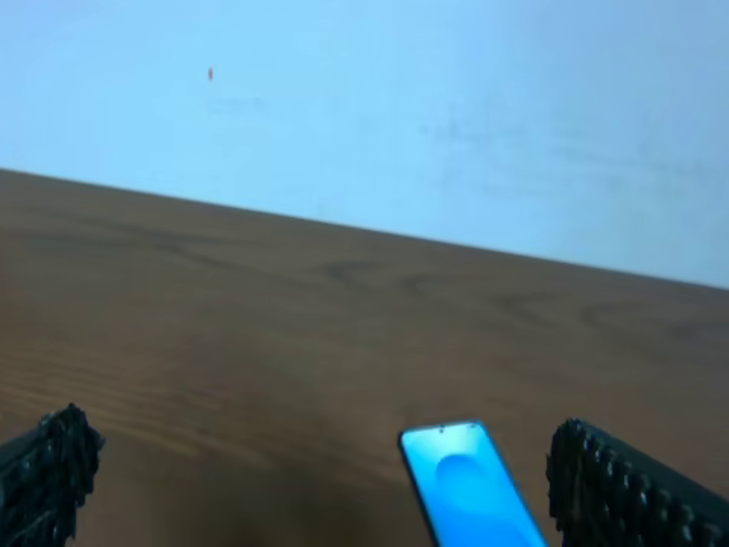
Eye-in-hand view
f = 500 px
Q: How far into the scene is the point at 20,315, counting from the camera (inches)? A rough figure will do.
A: 17 inches
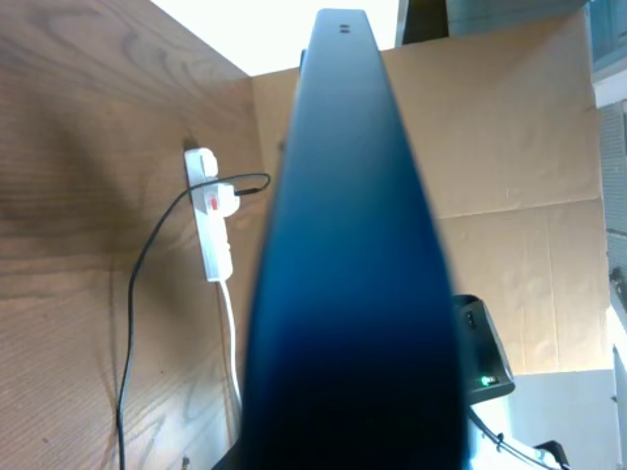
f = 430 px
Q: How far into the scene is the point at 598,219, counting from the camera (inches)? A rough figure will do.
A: 36 inches
